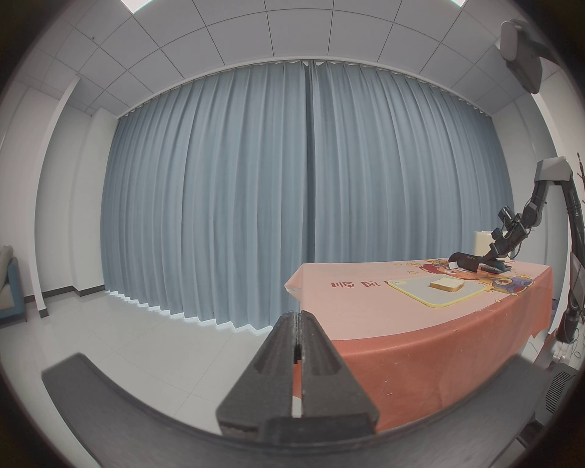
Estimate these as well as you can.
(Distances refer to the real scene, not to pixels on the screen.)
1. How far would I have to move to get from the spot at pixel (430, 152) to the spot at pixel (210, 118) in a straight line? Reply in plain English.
Estimated: 2.2 metres.
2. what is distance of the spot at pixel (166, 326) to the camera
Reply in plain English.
Its depth is about 1.1 metres.
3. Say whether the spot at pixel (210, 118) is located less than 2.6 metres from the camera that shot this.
Yes.
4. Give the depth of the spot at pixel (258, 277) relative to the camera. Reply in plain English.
The spot at pixel (258, 277) sits about 1.3 metres away.
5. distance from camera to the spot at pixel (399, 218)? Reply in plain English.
I'd say 1.2 metres.
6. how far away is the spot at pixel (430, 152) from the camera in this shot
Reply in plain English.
I'd say 1.2 metres.
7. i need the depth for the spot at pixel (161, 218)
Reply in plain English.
The depth is 1.3 metres.
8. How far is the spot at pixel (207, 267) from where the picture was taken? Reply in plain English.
Around 1.3 metres.
